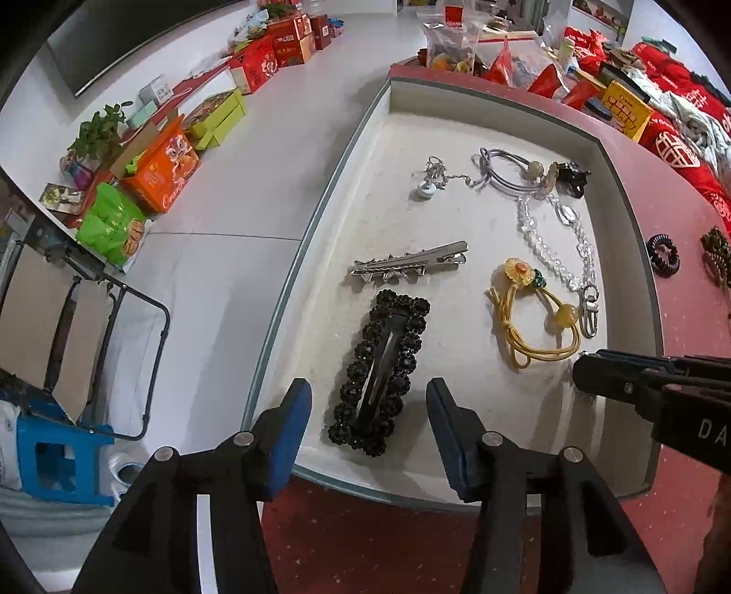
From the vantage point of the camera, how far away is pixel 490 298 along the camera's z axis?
0.471 ft

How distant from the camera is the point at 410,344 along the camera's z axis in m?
0.133

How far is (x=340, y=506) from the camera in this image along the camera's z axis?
0.378ft

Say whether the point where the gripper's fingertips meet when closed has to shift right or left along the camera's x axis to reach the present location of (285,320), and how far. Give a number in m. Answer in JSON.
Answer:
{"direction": "left", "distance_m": 0.036}

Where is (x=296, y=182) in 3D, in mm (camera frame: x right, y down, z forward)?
(-268, -480, 943)

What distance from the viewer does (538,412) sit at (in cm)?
12.1

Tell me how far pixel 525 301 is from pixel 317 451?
0.136m

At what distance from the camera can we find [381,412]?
0.122 metres

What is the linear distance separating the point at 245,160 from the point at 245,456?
51.34 inches

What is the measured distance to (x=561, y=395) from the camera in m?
0.123

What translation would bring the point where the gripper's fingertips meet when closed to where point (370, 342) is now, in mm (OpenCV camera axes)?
(1, -21, 3)

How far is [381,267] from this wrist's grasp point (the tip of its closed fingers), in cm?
6.1

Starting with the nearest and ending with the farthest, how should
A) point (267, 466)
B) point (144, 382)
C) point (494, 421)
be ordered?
1. point (267, 466)
2. point (494, 421)
3. point (144, 382)

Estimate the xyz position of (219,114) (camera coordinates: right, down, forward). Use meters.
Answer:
(-0.750, -1.003, 1.012)

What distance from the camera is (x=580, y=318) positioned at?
0.447 ft

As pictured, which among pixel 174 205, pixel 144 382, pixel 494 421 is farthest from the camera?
pixel 174 205

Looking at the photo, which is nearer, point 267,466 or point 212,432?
point 267,466

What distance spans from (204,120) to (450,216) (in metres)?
1.437

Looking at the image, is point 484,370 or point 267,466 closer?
point 267,466

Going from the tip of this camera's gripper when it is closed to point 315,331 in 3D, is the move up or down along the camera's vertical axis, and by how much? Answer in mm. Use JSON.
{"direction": "up", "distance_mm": 25}

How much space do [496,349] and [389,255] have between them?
0.252 feet

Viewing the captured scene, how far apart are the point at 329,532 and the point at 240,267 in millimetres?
851

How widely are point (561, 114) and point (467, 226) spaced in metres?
0.288

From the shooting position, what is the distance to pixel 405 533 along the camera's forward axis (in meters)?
0.108

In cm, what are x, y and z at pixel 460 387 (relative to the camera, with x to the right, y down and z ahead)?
(4.5, 3.7, 12.9)

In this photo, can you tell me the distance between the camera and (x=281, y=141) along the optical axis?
41.61 inches

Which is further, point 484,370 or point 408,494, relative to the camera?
point 484,370
